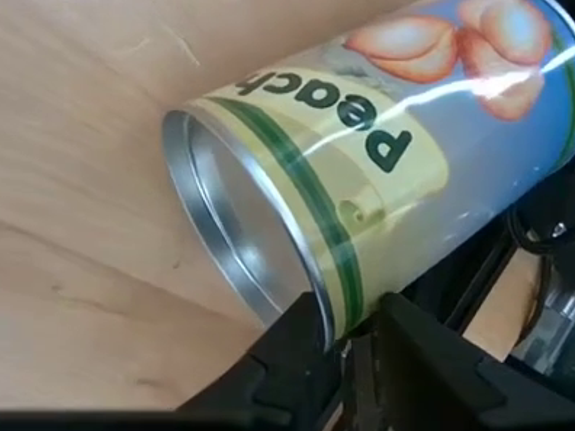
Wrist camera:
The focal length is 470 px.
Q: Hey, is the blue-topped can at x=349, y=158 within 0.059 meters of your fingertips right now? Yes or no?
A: Yes
